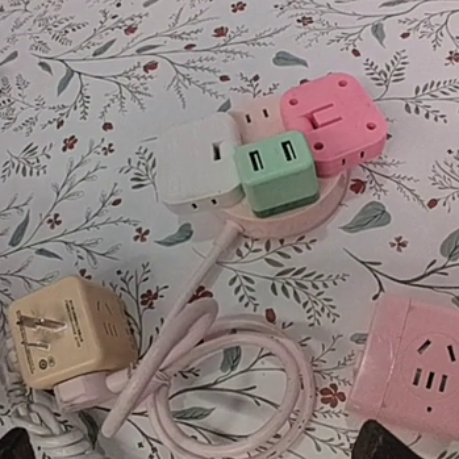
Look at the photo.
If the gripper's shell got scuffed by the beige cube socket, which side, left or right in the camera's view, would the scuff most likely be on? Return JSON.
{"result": "left"}
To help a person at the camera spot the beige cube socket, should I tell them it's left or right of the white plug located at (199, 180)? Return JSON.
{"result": "left"}
